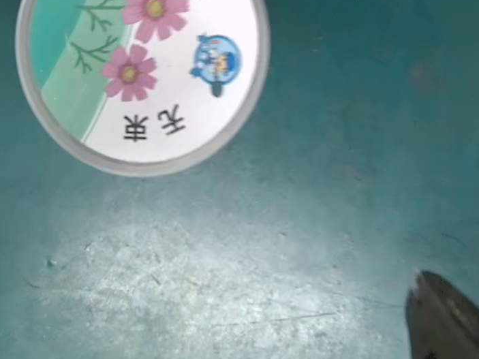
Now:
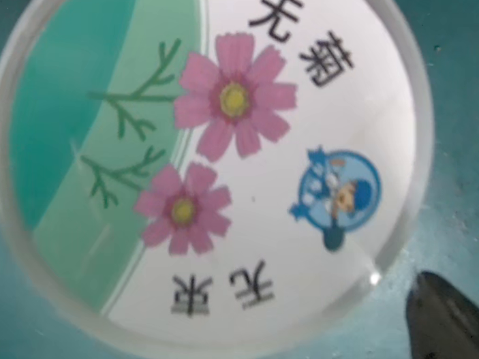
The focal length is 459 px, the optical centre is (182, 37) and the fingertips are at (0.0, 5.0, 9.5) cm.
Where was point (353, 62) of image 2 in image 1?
out of view
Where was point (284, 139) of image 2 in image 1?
[184, 29]
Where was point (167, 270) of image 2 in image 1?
[120, 111]
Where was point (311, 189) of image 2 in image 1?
[201, 59]
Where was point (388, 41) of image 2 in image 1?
out of view
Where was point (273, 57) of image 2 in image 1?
out of view
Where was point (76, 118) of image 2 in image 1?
[67, 20]
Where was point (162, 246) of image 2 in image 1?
[117, 96]
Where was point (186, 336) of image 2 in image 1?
[133, 156]
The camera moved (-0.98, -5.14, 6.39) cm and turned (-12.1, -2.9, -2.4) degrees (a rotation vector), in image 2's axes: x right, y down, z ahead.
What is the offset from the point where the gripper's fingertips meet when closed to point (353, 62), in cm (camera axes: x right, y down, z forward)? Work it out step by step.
In image 1: out of view, so can't triangulate
Depth ≈ 8.1 cm
Right of the camera = (x - centre x) * depth / focal length = (353 - 182) * 8.1 / 459 = 3.0 cm
Down from the camera = (y - centre y) * depth / focal length = (62 - 37) * 8.1 / 459 = 0.4 cm
From the fingertips = (right, down, depth) - fingertips = (3.0, 0.4, 8.1) - (0.0, 5.0, 9.5) = (3.0, -4.6, -1.4) cm
Would closing now pinch that exact spot? no
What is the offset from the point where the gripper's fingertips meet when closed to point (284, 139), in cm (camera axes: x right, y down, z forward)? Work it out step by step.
In image 1: (184, 29)
Lens distortion: small
Corrected for the turn = (184, 29) rotated by (12.1, 2.9, 2.4) degrees = (210, -69)
Disparity in y = -69 - 139 = -208 px
Pixels from centre = -69 - 37 = -106 px
Depth = (focal length * move down - pixels from centre * move ahead) / disparity = (459 * (-5.14) - (-106) * 6.39) / (-208) = (-2359.26 - (-677.34)) / (-208) = -1681.92 / (-208) = 8.1 cm
Right of the camera = (x - centre x) * depth / focal length = (284 - 182) * 8.1 / 459 = 1.8 cm
Down from the camera = (y - centre y) * depth / focal length = (139 - 37) * 8.1 / 459 = 1.8 cm
From the fingertips = (right, down, depth) - fingertips = (1.8, 1.8, 8.1) - (0.0, 5.0, 9.5) = (1.8, -3.2, -1.4) cm
Would closing now pinch that exact spot? no
